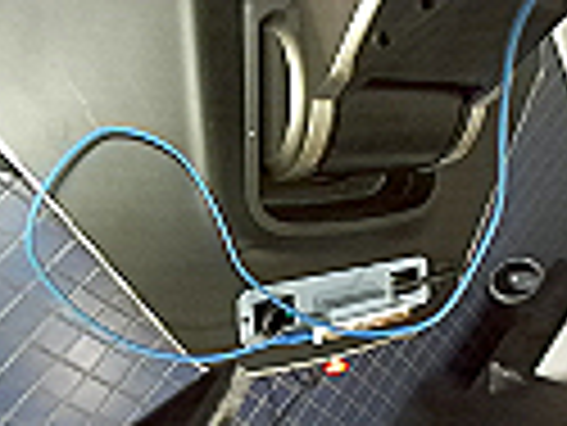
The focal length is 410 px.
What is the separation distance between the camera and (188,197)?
0.325m

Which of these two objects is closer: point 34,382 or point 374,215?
point 374,215

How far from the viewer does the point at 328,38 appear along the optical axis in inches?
9.92

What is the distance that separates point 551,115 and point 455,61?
3.221ft

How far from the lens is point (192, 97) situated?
31.6 centimetres

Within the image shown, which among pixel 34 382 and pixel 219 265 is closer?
pixel 219 265

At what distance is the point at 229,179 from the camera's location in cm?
32.6

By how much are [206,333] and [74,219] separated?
0.452ft

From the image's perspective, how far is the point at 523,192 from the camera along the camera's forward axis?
1.050 metres

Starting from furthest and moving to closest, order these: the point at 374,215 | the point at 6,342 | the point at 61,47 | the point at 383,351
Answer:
the point at 383,351 > the point at 6,342 > the point at 374,215 > the point at 61,47

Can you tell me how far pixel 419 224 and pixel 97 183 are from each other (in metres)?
0.315

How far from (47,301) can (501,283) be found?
0.996 m

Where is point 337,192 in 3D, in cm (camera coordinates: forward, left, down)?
(43.6, -5.9, -2.2)

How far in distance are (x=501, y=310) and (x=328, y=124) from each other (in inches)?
41.21

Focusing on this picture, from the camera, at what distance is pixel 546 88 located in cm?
102.5

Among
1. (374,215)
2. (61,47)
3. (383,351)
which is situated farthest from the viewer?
(383,351)

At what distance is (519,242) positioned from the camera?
1070mm

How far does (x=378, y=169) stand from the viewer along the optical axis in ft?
1.102

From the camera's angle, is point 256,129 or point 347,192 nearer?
point 256,129

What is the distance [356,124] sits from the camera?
0.284m

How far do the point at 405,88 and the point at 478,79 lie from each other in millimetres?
62

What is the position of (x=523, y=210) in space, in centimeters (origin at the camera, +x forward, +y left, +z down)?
(106.1, -64.0, -0.6)

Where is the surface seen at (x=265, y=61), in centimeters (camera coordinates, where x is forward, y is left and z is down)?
(29.5, 1.3, -10.9)
